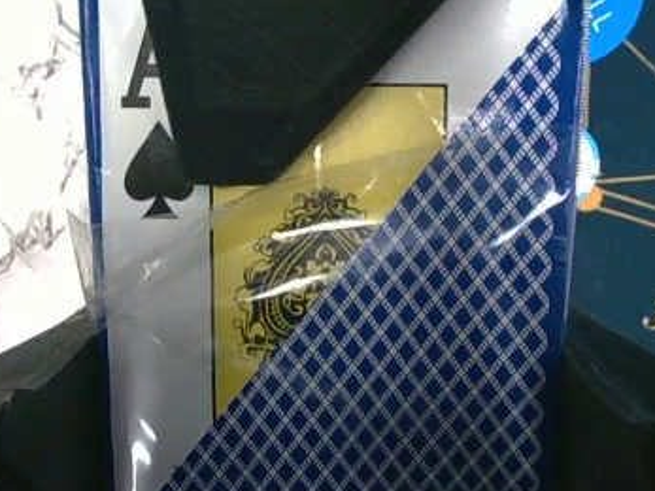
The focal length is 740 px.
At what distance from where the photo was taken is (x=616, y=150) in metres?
0.281

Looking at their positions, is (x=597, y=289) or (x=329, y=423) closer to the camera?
(x=329, y=423)

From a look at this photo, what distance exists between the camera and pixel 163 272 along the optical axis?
9.9 centimetres

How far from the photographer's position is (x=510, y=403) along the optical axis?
0.262 ft

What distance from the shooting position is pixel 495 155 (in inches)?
3.63

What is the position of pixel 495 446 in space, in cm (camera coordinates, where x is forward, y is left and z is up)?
(8.0, -1.8, -2.1)

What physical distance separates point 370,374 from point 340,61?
0.041m

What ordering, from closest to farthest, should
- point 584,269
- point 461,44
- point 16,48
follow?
1. point 461,44
2. point 16,48
3. point 584,269

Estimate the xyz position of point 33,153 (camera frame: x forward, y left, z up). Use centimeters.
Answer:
(28.9, 11.3, 3.6)

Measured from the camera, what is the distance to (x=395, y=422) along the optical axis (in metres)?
0.100

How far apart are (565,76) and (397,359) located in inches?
1.66

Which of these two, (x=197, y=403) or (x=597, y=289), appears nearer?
(x=197, y=403)

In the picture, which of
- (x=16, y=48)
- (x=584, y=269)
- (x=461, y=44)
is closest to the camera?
(x=461, y=44)

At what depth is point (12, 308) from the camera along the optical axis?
1.053 feet

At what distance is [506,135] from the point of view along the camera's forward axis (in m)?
0.092

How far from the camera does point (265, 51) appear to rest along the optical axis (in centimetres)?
8.4

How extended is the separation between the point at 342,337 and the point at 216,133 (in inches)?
1.22

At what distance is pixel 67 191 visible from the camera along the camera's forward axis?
0.971ft

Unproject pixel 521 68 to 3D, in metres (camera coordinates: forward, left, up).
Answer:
(0.090, -0.024, 0.022)

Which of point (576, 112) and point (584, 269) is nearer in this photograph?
point (576, 112)

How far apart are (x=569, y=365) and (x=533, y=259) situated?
0.014 m

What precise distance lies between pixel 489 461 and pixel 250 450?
0.113 ft

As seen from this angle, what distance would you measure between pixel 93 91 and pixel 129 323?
3.1 cm
